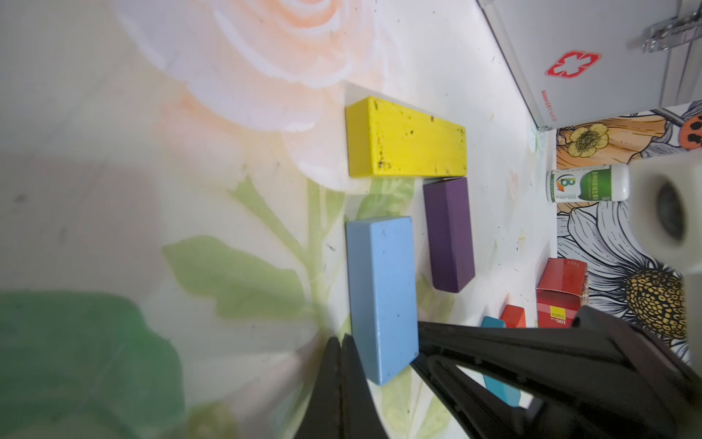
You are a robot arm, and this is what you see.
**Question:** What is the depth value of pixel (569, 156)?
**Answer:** Approx. 512 mm.

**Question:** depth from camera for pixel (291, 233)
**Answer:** Approx. 87 mm.

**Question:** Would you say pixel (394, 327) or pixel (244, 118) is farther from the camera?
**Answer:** Pixel (394, 327).

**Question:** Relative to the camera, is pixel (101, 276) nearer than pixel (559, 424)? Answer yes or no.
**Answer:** Yes.

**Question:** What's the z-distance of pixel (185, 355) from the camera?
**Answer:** Approx. 66 mm.

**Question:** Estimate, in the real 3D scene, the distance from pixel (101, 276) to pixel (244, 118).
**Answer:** Approx. 52 mm.

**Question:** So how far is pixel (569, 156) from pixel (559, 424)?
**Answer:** Approx. 591 mm.

